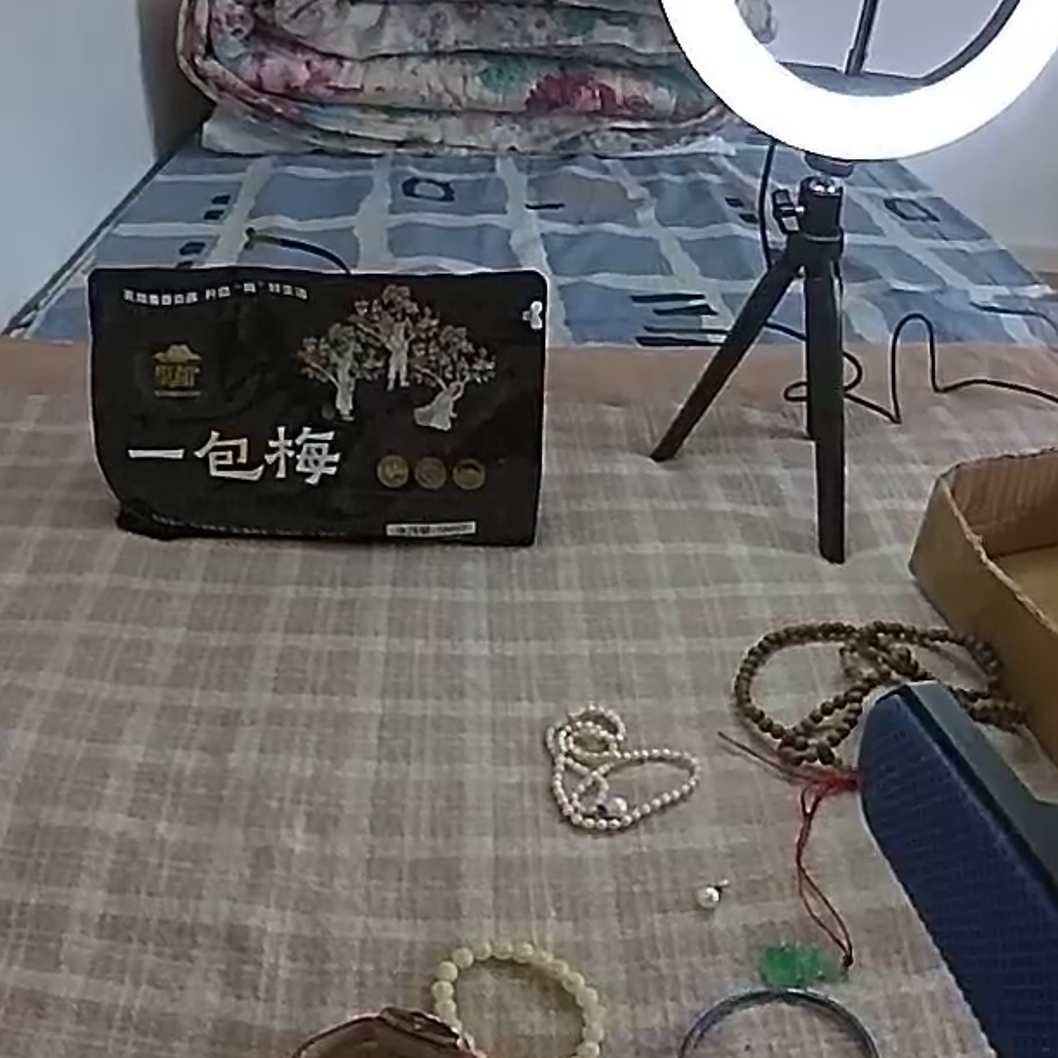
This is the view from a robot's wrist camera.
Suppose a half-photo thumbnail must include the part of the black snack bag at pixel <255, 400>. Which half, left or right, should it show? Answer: left
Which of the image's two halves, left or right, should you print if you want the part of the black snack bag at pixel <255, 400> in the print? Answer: left
